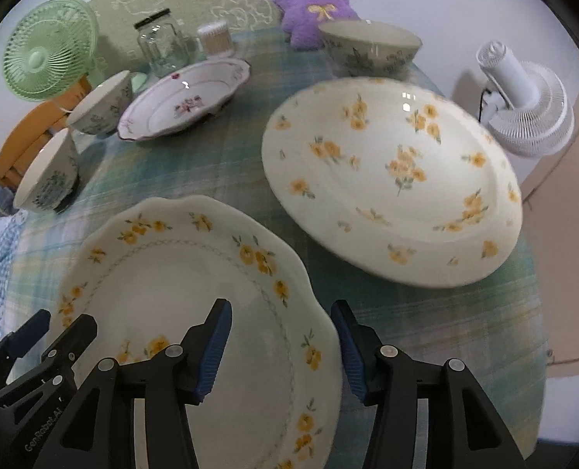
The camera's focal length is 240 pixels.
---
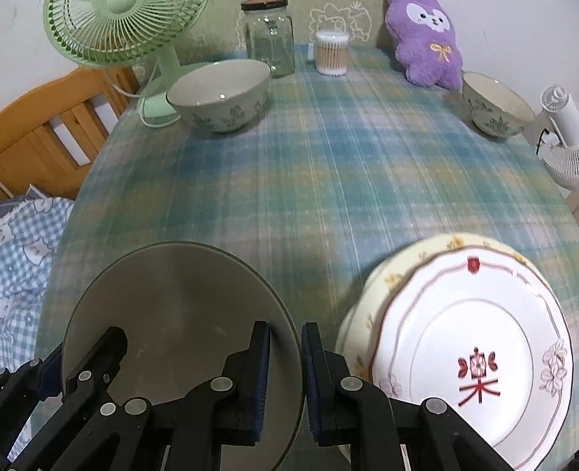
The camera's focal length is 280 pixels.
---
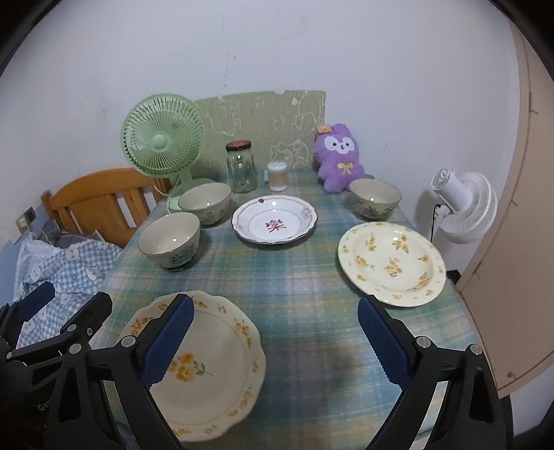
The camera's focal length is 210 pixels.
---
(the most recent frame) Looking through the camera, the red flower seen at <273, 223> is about 465 mm away.
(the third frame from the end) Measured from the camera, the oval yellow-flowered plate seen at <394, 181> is 166 mm away.
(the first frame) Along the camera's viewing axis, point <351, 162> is 174 mm out.
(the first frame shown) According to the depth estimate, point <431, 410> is 52 mm from the camera.
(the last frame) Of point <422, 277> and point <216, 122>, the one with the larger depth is point <216, 122>.
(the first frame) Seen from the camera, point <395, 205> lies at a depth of 156 mm.
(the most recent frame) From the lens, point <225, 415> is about 167 mm away.
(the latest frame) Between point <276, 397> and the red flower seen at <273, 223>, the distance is 344 mm.
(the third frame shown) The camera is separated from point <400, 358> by 62 mm.
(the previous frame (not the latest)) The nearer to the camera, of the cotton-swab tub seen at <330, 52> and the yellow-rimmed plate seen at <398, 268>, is the yellow-rimmed plate.
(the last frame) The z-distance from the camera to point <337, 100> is 541 mm.
